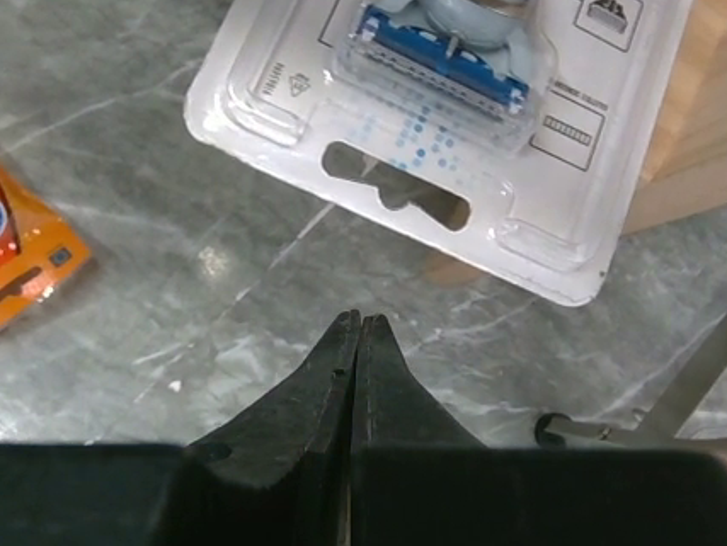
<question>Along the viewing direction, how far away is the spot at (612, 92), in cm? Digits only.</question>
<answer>16</answer>
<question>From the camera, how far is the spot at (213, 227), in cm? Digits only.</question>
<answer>36</answer>
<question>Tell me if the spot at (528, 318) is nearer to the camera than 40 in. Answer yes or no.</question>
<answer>Yes.</answer>
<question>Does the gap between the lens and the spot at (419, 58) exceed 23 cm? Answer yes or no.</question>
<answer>No.</answer>
